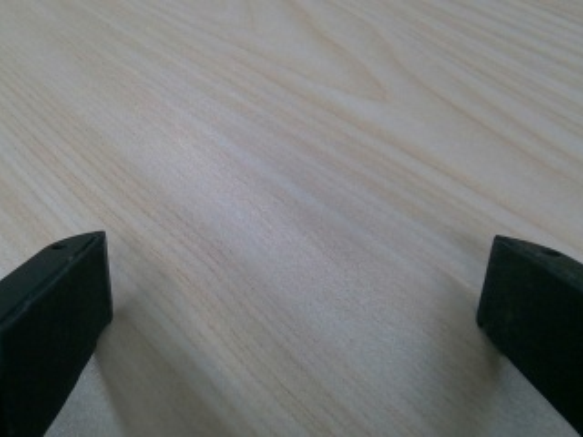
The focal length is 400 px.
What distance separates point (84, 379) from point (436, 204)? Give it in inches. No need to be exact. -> Somewhere around 4 inches.
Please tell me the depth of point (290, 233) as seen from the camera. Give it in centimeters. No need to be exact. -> Its depth is about 11 centimeters.
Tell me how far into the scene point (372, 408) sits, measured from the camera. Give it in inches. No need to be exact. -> Around 4 inches.
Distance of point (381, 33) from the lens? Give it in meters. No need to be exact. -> Depth: 0.15 meters.
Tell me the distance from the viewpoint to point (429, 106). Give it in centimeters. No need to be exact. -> The depth is 13 centimeters.
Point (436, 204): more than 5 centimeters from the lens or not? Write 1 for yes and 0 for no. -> 1
